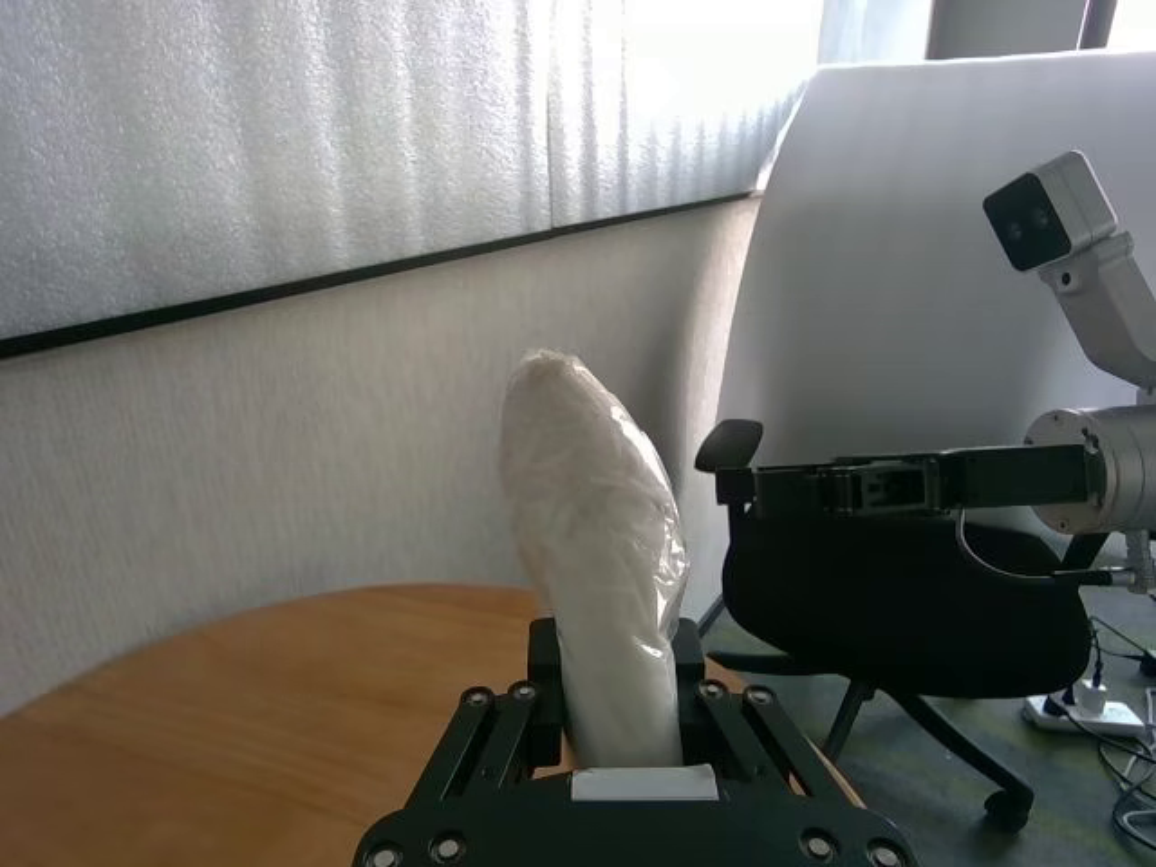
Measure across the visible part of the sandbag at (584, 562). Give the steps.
Physical size ≈ 3.8 cm
Edge pixels: (528, 574), (683, 542)
Size in the image = √((683 - 528)² + (574 - 542)²) = 158 px
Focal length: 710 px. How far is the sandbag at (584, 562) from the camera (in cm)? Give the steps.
Depth = focal length × physical size / size in the image = 710 × 3.8 / 158 = 17.1 cm
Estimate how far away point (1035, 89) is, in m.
1.157
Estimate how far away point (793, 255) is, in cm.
132.1
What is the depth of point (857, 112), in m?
1.302
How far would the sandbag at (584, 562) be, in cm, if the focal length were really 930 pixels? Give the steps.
Depth = focal length × physical size / size in the image = 930 × 3.8 / 158 = 22.4 cm
